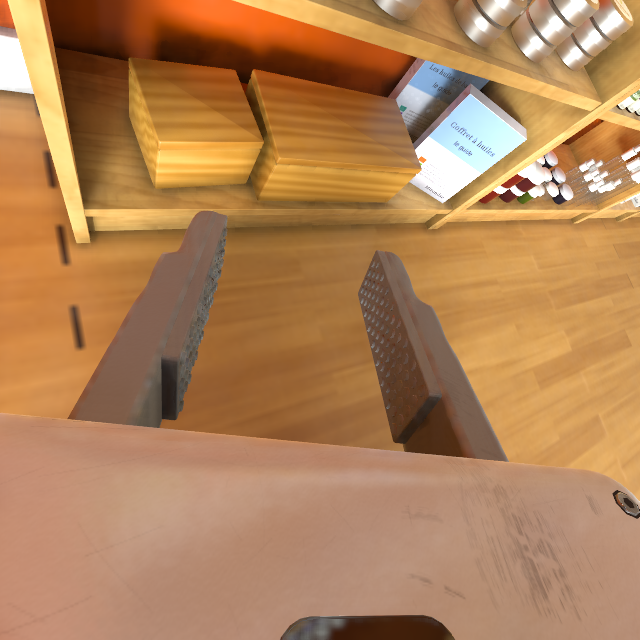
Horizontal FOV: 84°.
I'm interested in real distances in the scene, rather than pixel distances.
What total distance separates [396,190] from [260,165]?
291mm

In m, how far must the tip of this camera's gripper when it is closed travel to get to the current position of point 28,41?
0.31

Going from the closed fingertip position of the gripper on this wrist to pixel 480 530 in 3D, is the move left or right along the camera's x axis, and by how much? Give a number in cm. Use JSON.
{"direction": "right", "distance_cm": 3.0}

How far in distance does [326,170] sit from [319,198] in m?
0.08

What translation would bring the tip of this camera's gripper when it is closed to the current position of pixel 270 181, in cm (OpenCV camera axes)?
(-7.1, -19.3, 42.2)

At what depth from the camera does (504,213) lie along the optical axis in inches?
41.60

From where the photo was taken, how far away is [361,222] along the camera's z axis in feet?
2.70

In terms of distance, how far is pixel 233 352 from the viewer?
0.60 m

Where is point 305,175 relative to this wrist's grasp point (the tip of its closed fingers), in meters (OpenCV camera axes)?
(-0.015, -0.207, 0.433)

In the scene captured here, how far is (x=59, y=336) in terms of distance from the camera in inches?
19.63

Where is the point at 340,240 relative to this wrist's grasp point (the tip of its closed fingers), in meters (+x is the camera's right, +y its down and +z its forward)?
(0.055, -0.149, 0.645)

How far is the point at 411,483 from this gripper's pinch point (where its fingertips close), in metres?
0.11

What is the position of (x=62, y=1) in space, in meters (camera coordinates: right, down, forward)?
(-0.356, -0.441, 0.487)

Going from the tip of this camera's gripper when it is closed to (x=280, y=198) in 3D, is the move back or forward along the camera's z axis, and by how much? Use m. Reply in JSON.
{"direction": "forward", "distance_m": 0.479}

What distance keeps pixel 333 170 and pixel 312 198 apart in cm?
8.1

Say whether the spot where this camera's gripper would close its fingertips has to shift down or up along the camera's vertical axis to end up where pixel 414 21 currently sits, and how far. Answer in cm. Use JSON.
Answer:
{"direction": "up", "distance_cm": 28.9}

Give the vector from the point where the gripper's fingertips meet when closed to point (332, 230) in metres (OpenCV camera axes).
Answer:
(0.037, -0.170, 0.643)

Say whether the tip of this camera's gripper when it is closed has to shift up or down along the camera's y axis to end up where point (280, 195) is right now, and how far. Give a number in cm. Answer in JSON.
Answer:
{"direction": "up", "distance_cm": 18.7}

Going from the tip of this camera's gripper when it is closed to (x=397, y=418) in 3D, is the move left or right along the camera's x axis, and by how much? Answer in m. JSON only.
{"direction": "right", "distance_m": 0.030}

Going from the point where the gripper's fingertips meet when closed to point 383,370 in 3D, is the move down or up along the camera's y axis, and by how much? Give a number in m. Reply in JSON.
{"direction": "down", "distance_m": 0.045}
